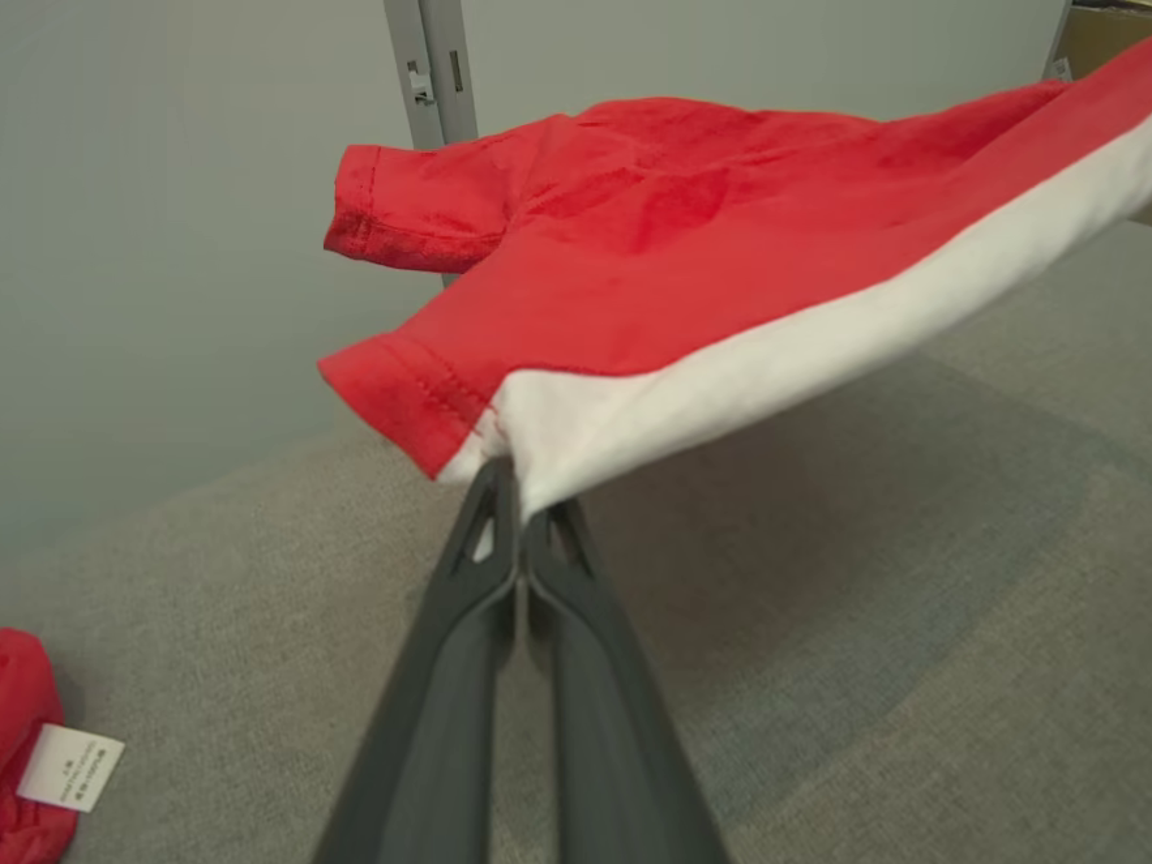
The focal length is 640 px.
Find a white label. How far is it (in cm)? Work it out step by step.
Pixel: (75, 755)
Endpoints: (31, 758), (107, 779)
Size in the image = √((107 - 31)² + (779 - 758)²) = 79 px
True size ≈ 2.7 cm
Depth = focal length · true size / size in the image = 640 · 2.7 / 79 = 21.9 cm
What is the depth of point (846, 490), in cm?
27.0
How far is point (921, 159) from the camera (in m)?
0.184
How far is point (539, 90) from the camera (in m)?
0.586
